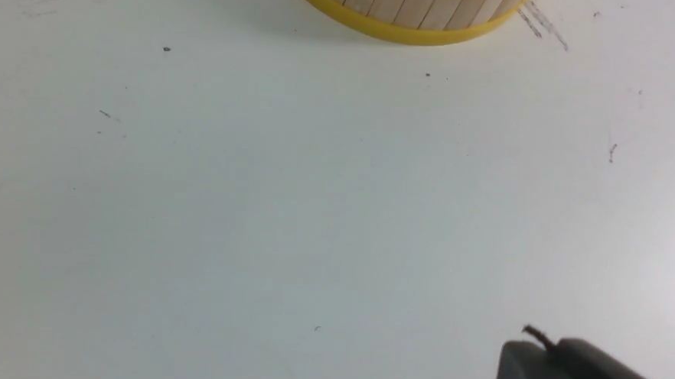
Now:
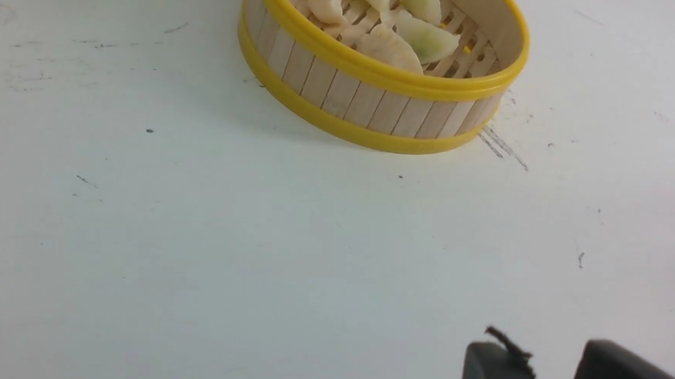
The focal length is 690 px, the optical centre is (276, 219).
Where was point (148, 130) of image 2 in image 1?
[165, 48]
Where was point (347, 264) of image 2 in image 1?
[367, 182]
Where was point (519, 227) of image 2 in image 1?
[550, 121]
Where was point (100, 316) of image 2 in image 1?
[133, 259]
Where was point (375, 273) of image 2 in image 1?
[395, 190]
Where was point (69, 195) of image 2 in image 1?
[93, 133]
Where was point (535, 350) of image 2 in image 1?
[550, 257]
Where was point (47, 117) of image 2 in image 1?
[63, 45]
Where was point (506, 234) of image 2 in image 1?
[535, 131]
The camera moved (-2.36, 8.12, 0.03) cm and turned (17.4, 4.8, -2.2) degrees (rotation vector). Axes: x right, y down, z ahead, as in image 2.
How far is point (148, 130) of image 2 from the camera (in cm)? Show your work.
In image 1: (165, 48)
Lens distortion: small
Without the rotation = (165, 48) rotated by (-17.4, -4.8, 2.2) degrees = (111, 255)
Disparity in y = 255 - 130 = 125 px
Pixels from centre = 255 - 219 = 36 px
Depth = (focal length * move down - pixels from centre * move ahead) / disparity = (690 * 8.12 - 36 * 0.03) / 125 = (5602.8 - 1.08) / 125 = 5601.72 / 125 = 44.8 cm
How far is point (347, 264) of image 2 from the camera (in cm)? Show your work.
In image 1: (367, 182)
Lens distortion: small
Without the rotation = (367, 182) rotated by (-17.4, -4.8, 2.2) degrees = (307, 397)
Disparity in y = 397 - 264 = 133 px
Pixels from centre = 397 - 219 = 178 px
Depth = (focal length * move down - pixels from centre * move ahead) / disparity = (690 * 8.12 - 178 * 0.03) / 133 = (5602.8 - 5.34) / 133 = 5597.46 / 133 = 42.1 cm
